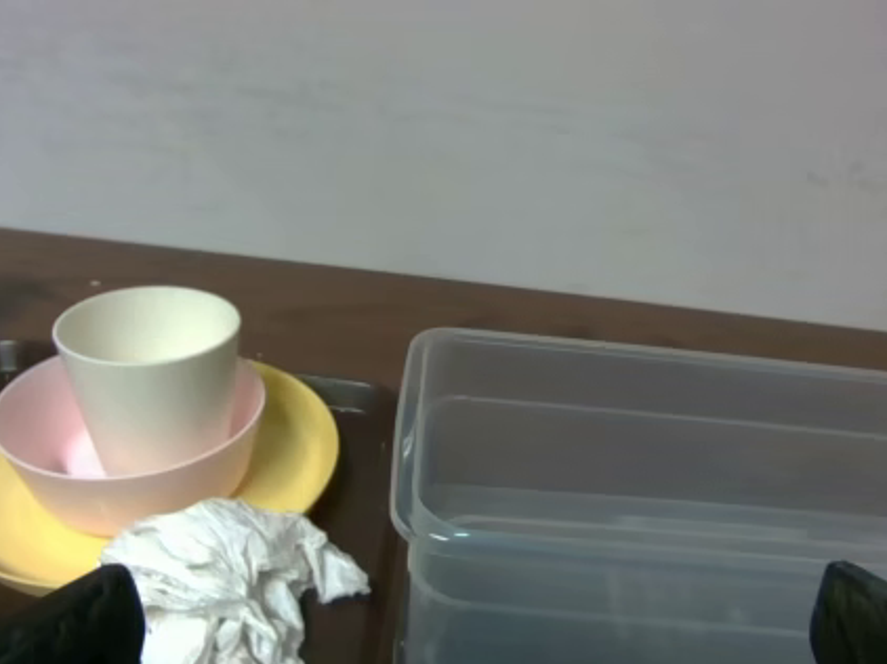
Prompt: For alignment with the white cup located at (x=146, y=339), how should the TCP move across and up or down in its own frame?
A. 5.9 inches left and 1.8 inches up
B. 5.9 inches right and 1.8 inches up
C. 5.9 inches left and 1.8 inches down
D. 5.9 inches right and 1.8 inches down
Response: C. 5.9 inches left and 1.8 inches down

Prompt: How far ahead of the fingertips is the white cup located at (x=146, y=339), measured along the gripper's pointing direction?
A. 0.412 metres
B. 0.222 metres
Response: B. 0.222 metres

